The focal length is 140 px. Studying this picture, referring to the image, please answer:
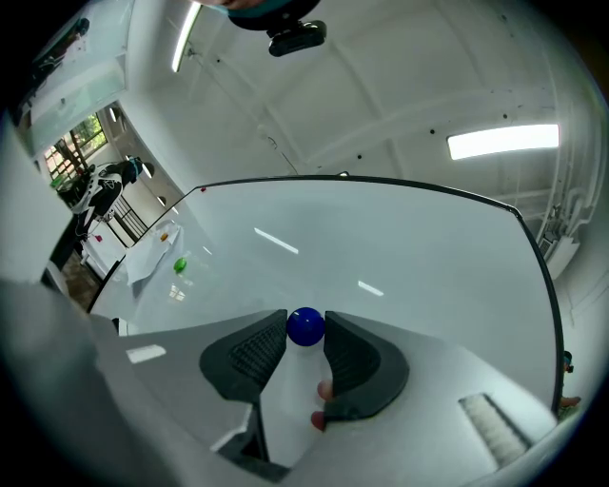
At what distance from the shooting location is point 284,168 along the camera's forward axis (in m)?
1.985

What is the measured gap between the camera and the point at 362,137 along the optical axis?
5.290 ft

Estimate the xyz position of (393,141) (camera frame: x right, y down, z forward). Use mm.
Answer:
(1107, -1287, 1440)

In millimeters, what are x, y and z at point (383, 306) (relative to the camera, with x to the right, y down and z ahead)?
(68, 57, 112)

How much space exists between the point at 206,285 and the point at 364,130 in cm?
223.4

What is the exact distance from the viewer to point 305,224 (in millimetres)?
213

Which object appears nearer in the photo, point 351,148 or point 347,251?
point 347,251

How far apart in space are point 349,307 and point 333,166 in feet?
7.866

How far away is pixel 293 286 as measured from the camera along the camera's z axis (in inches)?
5.80

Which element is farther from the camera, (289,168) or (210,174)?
(210,174)

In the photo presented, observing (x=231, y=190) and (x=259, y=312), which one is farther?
(x=231, y=190)

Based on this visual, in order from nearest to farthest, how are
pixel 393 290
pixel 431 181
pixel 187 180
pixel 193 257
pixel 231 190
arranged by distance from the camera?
1. pixel 393 290
2. pixel 193 257
3. pixel 231 190
4. pixel 431 181
5. pixel 187 180

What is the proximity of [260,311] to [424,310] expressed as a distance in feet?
0.511

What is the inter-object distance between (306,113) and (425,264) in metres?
2.449

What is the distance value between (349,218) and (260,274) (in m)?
0.143

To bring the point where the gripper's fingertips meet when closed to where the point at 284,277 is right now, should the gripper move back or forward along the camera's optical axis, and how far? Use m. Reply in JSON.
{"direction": "forward", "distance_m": 0.051}

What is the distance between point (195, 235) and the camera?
0.283 metres

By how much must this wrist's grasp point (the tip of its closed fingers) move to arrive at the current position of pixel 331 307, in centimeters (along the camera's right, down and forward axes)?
(3.0, 0.6, 1.7)

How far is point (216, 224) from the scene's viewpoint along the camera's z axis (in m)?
0.286

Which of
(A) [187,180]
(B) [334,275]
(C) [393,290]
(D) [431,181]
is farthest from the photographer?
(A) [187,180]

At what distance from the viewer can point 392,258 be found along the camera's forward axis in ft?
0.464

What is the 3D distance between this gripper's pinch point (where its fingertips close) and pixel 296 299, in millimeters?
31

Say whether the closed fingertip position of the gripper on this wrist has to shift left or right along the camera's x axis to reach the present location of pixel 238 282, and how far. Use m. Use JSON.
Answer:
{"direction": "left", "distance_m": 0.078}

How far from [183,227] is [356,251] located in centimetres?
45.2

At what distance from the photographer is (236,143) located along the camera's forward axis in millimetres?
1907

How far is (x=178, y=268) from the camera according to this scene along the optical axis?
0.208 metres

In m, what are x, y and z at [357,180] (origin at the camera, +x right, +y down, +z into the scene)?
(0.105, -0.128, 0.273)
